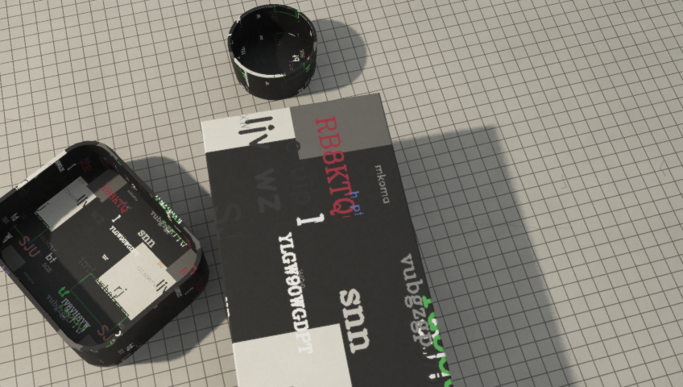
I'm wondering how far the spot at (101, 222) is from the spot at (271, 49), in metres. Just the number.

0.140

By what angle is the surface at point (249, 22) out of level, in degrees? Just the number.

87

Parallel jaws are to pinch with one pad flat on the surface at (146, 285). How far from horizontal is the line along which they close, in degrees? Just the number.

90

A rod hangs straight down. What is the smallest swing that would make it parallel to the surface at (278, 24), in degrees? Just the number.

4

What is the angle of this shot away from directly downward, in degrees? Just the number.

26

